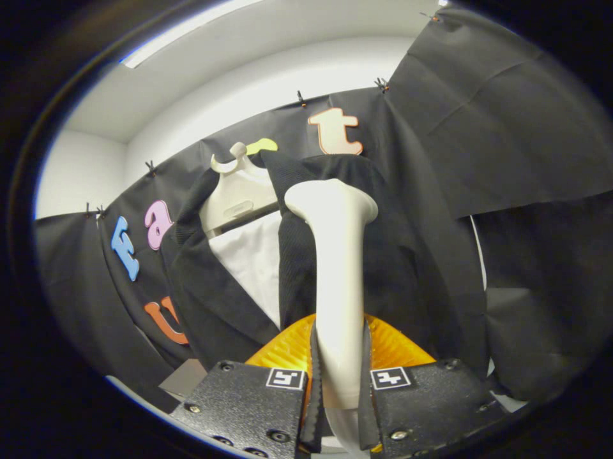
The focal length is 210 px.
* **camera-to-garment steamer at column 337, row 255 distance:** 0.131 m
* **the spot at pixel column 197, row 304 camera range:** 0.263 m
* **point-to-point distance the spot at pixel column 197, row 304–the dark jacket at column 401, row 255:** 0.308 m
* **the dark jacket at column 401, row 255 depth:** 0.243 m
